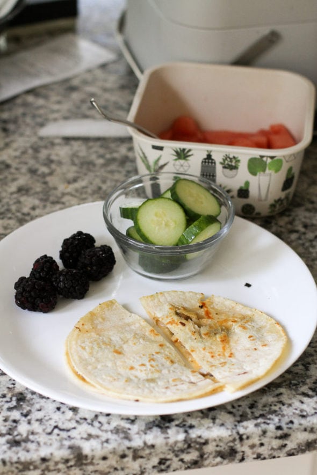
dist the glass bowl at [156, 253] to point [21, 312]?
~117 mm

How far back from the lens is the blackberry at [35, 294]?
~709 mm

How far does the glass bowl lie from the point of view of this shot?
~725 mm

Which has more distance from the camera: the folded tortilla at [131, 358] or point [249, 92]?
Point [249, 92]

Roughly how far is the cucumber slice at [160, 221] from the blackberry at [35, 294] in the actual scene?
~119 mm

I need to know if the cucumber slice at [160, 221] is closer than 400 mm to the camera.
No

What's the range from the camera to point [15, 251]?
~768 mm

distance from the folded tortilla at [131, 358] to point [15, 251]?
~164 mm

